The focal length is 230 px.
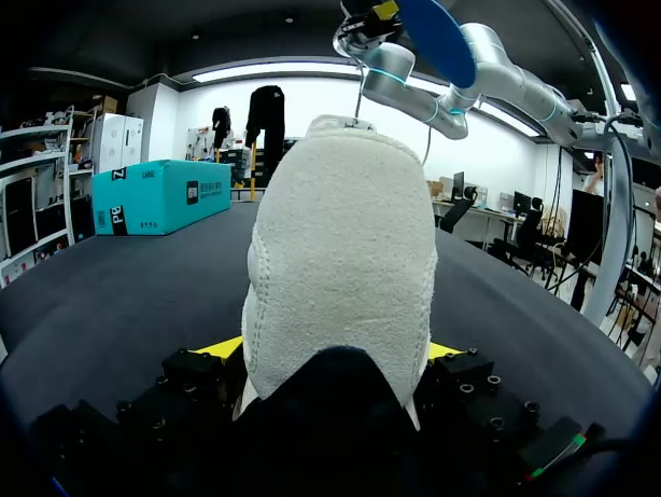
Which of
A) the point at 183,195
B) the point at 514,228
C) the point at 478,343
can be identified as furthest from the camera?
the point at 514,228

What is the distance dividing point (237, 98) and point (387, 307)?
3.857 meters

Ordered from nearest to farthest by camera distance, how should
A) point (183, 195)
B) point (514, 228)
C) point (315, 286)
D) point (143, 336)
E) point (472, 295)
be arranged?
1. point (315, 286)
2. point (143, 336)
3. point (472, 295)
4. point (183, 195)
5. point (514, 228)

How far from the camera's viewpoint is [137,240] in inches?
13.12

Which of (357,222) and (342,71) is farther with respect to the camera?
(342,71)

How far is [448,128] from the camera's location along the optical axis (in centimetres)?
52.6

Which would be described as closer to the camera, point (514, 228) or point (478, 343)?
point (478, 343)

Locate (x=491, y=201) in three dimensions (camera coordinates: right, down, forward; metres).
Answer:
(2.932, -0.880, 3.329)

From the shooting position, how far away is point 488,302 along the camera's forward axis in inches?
8.31

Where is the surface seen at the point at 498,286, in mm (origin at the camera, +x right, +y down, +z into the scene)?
(238, 52, 254)

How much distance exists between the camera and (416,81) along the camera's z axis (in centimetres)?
241.5

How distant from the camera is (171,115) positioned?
2.617 meters

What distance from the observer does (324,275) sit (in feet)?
0.202

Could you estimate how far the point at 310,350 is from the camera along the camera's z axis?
0.198ft

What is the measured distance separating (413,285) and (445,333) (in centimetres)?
13.7

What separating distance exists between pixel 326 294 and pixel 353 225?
0.020m

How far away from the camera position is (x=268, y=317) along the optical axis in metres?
0.062

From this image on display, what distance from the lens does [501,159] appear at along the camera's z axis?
312.0 centimetres

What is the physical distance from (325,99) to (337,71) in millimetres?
489

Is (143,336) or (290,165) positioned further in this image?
(143,336)

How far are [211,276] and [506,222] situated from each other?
3.070 m

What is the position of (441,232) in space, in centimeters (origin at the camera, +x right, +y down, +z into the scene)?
(31.0, -4.6, 58.0)
